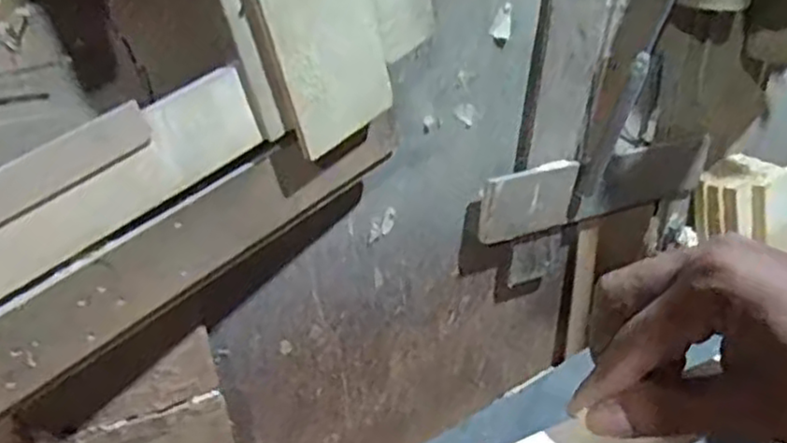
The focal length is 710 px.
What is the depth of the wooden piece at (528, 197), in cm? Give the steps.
Endpoints: (479, 240), (579, 163)
True span ~ 18.4 cm
Apparent span = sqrt((579 - 479)**2 + (240 - 163)**2) = 126 px
Depth = focal length * true span / apparent span = 710 * 18.4 / 126 = 103.7 cm
